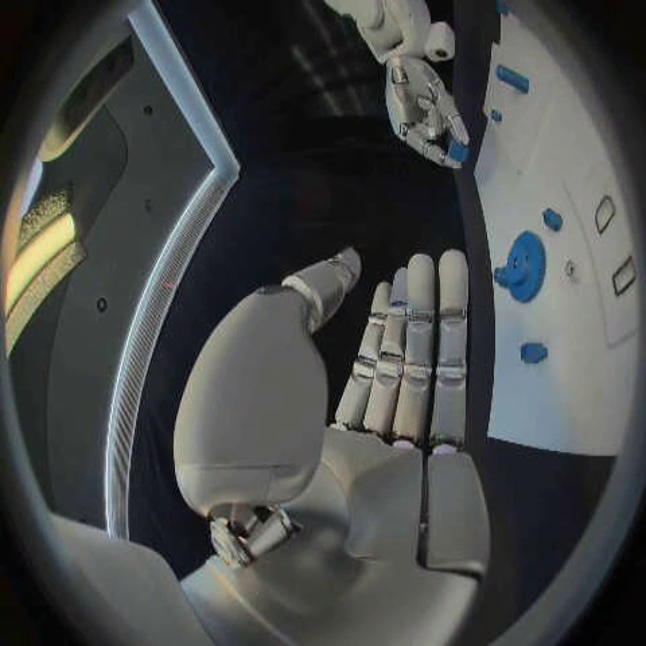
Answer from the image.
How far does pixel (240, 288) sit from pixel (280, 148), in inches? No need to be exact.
~40 in
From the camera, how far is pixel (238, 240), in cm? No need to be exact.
~101 cm
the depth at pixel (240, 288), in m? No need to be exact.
~0.87 m
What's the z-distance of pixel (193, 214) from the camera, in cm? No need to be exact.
~111 cm
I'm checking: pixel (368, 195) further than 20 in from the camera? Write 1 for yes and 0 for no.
1
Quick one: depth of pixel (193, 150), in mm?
~960 mm
